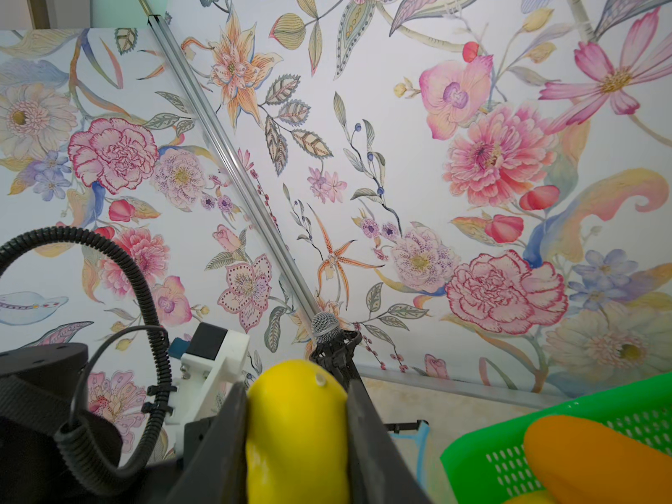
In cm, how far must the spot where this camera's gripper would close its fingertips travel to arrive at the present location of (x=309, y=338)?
69.9

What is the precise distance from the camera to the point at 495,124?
0.358 m

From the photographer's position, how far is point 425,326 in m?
0.565

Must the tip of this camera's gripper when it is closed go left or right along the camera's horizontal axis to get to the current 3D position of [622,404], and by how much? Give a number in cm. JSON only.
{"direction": "right", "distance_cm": 28.5}

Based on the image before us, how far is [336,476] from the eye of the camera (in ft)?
0.242

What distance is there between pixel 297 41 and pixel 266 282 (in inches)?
19.35

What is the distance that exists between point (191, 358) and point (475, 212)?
0.389 m

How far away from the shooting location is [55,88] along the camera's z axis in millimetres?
484

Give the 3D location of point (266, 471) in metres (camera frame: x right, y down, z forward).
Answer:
(-0.018, 0.052, 0.072)

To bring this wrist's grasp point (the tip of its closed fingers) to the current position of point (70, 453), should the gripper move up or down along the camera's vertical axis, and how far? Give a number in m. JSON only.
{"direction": "down", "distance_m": 0.034}

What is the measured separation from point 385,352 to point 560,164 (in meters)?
0.473

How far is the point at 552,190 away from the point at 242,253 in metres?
0.592

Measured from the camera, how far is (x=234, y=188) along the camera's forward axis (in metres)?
0.701

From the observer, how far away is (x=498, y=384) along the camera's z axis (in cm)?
52.2

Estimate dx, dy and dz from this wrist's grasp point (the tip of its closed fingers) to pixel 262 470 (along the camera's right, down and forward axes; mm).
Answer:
(-9, 5, -23)

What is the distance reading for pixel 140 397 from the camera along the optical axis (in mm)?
501

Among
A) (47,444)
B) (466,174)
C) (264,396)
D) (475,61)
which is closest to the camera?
(264,396)

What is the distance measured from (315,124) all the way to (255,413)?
0.501m

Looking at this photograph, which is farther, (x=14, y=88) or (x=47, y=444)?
(x=14, y=88)

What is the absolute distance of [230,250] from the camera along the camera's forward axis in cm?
66.6

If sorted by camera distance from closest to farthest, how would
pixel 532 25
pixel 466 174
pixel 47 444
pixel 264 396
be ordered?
pixel 264 396
pixel 47 444
pixel 532 25
pixel 466 174

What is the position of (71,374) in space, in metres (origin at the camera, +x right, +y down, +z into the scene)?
(-0.140, 0.060, 0.136)

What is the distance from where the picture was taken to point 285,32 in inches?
18.17

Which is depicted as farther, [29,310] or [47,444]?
[29,310]

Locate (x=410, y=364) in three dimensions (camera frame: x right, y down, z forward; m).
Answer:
(0.156, 0.224, 0.639)

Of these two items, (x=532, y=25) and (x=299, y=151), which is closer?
(x=532, y=25)

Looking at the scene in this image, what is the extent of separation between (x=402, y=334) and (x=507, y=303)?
22.0 centimetres
